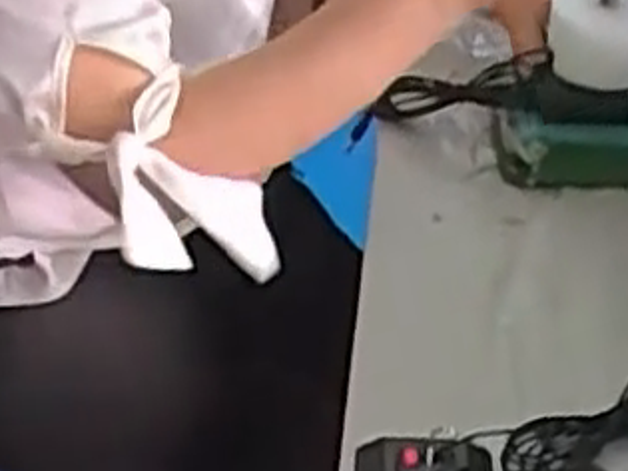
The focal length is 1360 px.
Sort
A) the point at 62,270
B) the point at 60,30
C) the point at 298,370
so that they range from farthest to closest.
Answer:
the point at 298,370 > the point at 62,270 > the point at 60,30

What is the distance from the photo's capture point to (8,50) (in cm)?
76.9

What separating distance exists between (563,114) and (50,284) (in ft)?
1.31

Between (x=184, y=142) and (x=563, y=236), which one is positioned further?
(x=563, y=236)

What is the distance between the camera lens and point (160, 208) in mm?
816

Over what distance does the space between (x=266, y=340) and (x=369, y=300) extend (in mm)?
87

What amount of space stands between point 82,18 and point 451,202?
1.120ft

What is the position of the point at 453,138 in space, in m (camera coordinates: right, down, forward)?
(0.109, -0.076, 1.062)

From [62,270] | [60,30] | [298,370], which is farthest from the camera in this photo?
[298,370]

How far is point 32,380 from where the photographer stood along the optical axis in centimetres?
108.0

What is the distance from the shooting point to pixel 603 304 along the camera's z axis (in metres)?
1.03

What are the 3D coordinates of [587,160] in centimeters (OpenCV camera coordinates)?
(20.7, -5.7, 102.8)

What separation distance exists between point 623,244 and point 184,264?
37.4cm

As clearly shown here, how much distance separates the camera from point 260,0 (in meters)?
1.03

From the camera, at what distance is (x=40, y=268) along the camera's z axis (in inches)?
38.21

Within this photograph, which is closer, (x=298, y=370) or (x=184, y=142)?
(x=184, y=142)

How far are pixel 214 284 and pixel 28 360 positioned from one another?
18.6cm

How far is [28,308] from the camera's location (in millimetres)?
1002

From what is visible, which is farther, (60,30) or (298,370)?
(298,370)

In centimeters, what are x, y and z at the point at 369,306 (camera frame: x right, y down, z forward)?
(4.3, 5.4, 105.4)

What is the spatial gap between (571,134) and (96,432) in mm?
457

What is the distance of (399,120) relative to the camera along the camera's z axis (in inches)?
42.48

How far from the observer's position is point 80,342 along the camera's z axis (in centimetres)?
104.0
